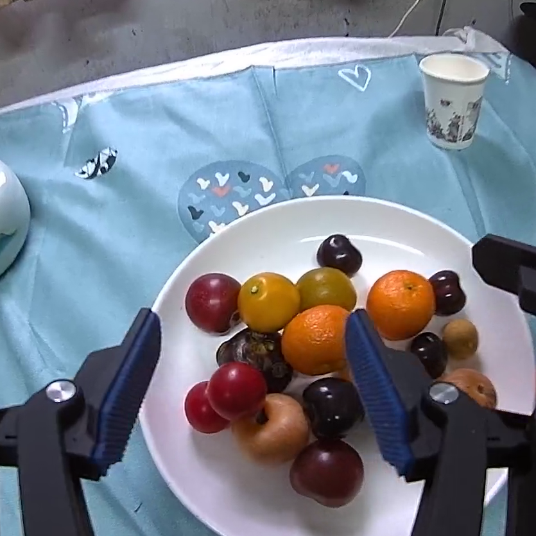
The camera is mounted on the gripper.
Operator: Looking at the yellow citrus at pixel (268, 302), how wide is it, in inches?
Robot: Looks like 1.4 inches.
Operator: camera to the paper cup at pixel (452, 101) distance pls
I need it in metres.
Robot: The depth is 0.329 metres.
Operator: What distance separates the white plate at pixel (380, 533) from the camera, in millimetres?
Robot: That's 157 millimetres.
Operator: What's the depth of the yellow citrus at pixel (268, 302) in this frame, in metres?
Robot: 0.218 metres or so.
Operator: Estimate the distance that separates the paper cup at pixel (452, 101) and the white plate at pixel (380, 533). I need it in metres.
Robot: Straight line: 0.353 metres.
